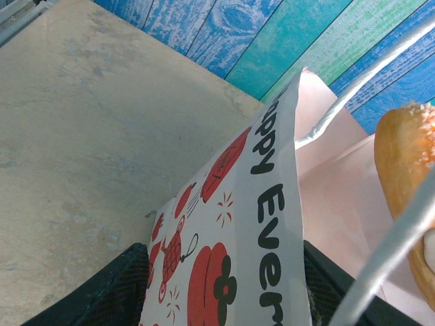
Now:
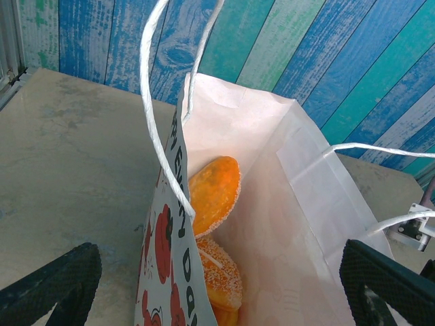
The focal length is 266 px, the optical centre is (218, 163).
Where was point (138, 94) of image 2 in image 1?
[177, 51]
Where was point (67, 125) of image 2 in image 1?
[92, 70]
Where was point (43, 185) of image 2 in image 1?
[51, 138]
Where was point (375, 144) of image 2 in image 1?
hidden
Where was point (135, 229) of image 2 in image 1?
[147, 215]
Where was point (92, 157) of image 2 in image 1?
[113, 117]
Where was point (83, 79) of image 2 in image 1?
[120, 18]
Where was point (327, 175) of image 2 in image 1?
out of view
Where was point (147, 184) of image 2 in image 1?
[169, 163]
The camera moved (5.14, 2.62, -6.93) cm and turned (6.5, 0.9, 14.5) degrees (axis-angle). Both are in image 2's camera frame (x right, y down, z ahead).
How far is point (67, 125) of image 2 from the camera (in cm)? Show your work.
Match in image 1: (92, 70)
Lens distortion: small
With the camera's turn undone = (92, 70) rotated by (-6.5, -0.9, -14.5) degrees = (75, 136)
Shift in y = 136 − 125 = 11 px
Pixels from centre = 136 − 163 = -27 px
Depth = (focal length × move down − pixels from centre × move ahead) ÷ shift = (266 × 2.62 − (-27) × (-6.93)) ÷ 11 = (696.92 − 187.11) ÷ 11 = 509.81 ÷ 11 = 46.3 cm
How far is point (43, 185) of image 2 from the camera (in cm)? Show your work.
Match in image 1: (51, 138)
Lens distortion: small
With the camera's turn undone = (51, 138) rotated by (-6.5, -0.9, -14.5) degrees = (47, 212)
Shift in y = 212 − 185 = 27 px
Pixels from centre = 212 − 163 = 49 px
Depth = (focal length × move down − pixels from centre × move ahead) ÷ shift = (266 × 2.62 − 49 × (-6.93)) ÷ 27 = (696.92 − (-339.57)) ÷ 27 = 1036.49 ÷ 27 = 38.4 cm
